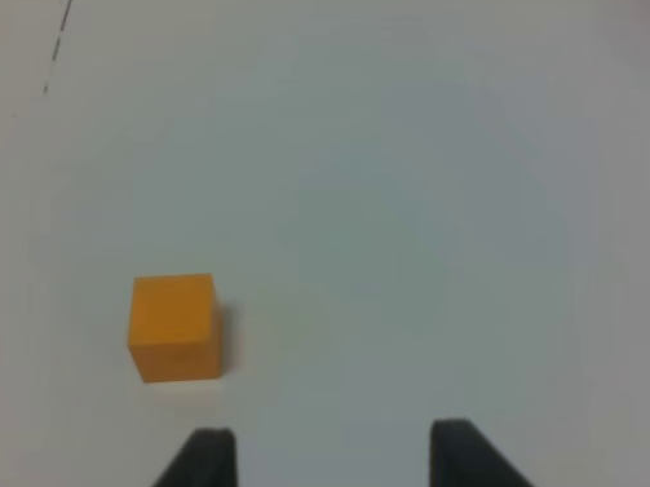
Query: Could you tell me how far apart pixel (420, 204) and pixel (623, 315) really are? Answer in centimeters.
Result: About 12.9cm, straight-line.
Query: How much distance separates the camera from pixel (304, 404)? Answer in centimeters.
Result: Approximately 38.6cm.
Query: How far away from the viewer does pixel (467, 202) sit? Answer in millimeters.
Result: 473mm from the camera.
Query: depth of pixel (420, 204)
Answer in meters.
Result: It's about 0.472m away.
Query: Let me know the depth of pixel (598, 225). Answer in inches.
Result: Somewhere near 18.1in.
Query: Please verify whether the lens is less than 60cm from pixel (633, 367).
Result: yes
